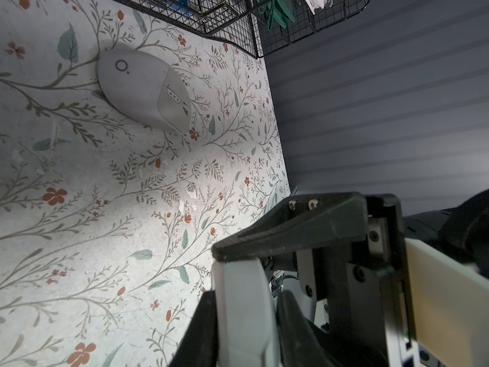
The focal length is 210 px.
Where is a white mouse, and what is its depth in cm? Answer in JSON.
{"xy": [144, 89], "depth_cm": 20.4}
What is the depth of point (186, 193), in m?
0.283
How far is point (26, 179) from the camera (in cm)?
14.9
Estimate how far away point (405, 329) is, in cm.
10.9
